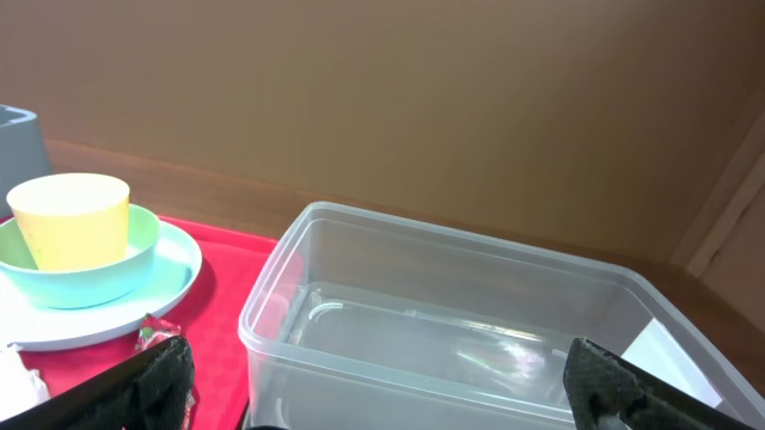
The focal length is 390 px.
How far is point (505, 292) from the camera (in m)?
0.372
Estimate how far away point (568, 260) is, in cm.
35.6
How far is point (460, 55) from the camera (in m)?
0.529
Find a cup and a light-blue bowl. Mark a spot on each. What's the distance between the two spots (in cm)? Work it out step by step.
Cup: at (67, 204), depth: about 29.2 cm
Light-blue bowl: at (62, 288), depth: about 29.6 cm
Offset across the image: about 6.5 cm
Depth offset = 29.6 - 29.2 = 0.4 cm
Straight-line distance = sqrt(offset across the image^2 + depth offset^2) = sqrt(6.5^2 + 0.4^2) = 6.5 cm
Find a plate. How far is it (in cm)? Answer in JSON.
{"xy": [43, 329], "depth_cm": 28.8}
